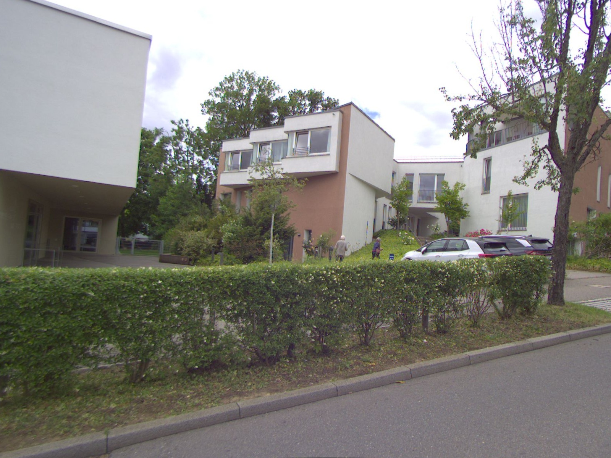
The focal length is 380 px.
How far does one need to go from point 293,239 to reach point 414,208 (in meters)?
16.9

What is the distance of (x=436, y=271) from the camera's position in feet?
18.5

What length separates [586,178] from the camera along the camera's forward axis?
82.8ft

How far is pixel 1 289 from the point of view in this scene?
126 inches

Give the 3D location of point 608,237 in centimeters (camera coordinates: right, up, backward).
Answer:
(1585, -43, -1876)

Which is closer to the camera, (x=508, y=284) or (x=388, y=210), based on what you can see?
(x=508, y=284)

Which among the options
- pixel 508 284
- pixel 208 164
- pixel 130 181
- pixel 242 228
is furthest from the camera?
pixel 208 164

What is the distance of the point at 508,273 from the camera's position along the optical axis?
6342mm

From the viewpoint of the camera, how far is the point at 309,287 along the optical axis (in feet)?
14.9

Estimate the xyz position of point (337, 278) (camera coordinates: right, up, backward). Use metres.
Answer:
(0.41, -0.60, -4.77)

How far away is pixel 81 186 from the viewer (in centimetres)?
1385

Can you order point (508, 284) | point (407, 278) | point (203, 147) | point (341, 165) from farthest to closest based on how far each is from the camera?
point (203, 147) > point (341, 165) > point (508, 284) > point (407, 278)

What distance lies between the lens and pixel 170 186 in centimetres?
3698

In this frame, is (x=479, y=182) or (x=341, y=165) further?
(x=479, y=182)

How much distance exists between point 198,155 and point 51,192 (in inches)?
1049

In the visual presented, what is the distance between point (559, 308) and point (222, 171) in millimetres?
27610

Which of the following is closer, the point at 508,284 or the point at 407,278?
the point at 407,278

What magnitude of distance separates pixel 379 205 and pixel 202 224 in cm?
1516

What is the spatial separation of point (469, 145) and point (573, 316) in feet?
13.2

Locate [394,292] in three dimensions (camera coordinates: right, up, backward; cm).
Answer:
(126, -87, -524)

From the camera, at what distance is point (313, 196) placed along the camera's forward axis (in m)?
24.2

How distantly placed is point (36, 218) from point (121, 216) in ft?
99.7

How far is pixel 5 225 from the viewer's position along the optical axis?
12.5 m
